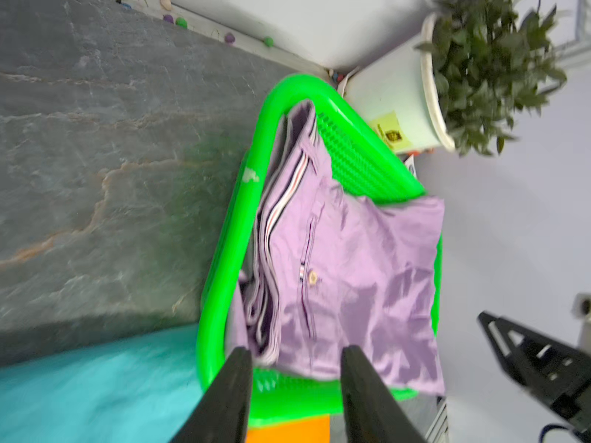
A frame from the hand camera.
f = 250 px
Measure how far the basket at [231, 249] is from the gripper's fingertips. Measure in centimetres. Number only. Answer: 8.3
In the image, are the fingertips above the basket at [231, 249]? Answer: no
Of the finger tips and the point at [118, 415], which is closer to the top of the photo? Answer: the finger tips
